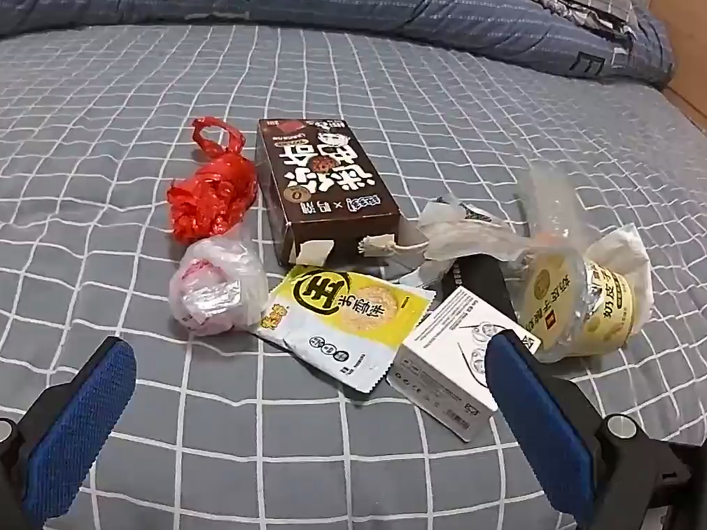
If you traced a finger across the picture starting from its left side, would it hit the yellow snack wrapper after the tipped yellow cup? No.
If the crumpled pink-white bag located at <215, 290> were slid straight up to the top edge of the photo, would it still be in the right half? No.
